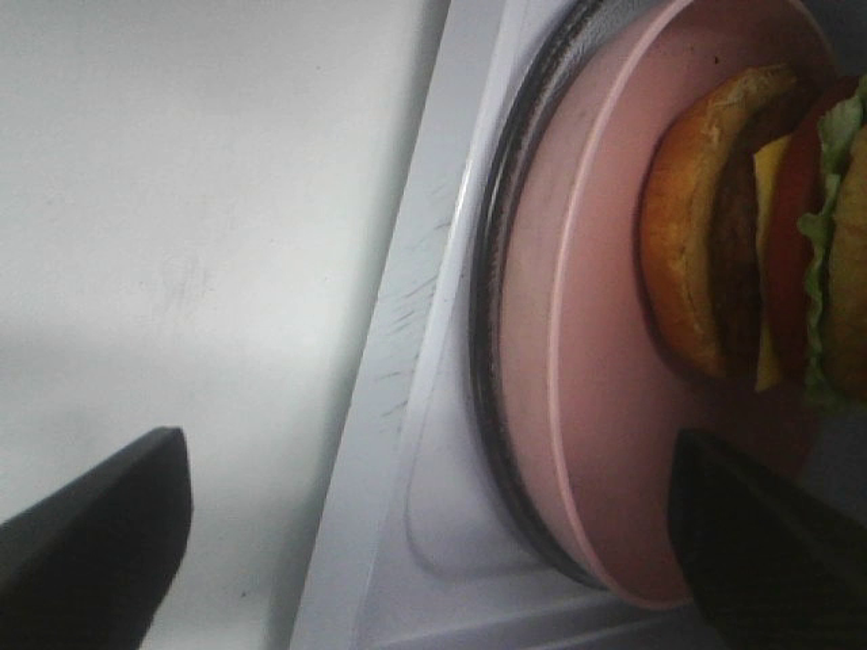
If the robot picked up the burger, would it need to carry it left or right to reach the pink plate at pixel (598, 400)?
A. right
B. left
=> B
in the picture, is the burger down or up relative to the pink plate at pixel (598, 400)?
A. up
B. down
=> A
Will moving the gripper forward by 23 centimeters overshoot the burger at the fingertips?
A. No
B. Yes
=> B
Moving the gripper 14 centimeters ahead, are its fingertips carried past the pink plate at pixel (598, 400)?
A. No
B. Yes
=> B
